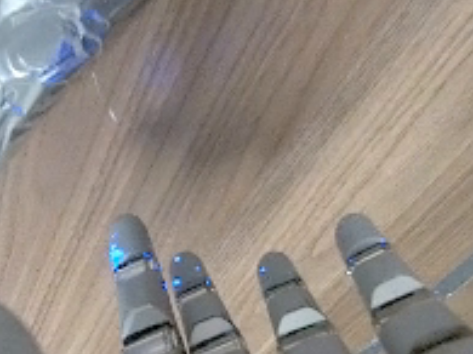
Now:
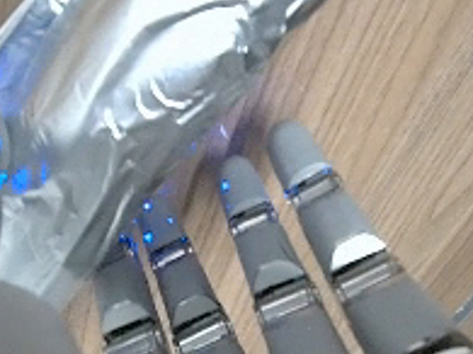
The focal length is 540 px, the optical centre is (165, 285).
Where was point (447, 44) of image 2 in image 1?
[310, 104]
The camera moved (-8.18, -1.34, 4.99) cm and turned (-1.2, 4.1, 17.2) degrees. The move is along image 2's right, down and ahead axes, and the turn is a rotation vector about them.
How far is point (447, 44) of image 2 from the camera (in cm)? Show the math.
In image 1: (310, 104)
Lens distortion: small, but non-square pixels can throw off triangulation
Depth by eye: about 20.0 cm
